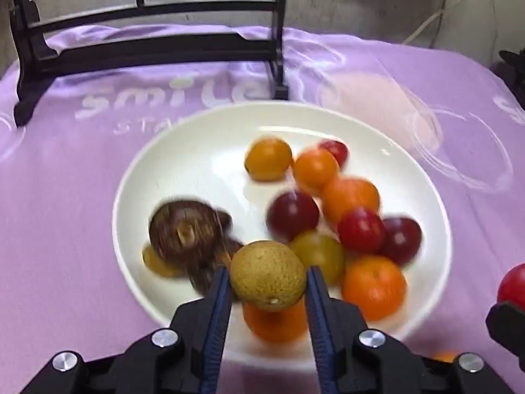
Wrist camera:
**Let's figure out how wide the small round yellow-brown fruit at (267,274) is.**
In reality, the small round yellow-brown fruit at (267,274) is 27 millimeters wide.

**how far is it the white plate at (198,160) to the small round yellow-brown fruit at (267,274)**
Between the white plate at (198,160) and the small round yellow-brown fruit at (267,274), the distance is 202 millimeters.

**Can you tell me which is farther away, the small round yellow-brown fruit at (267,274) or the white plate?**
From the camera's viewpoint, the farther of the small round yellow-brown fruit at (267,274) and the white plate is the white plate.

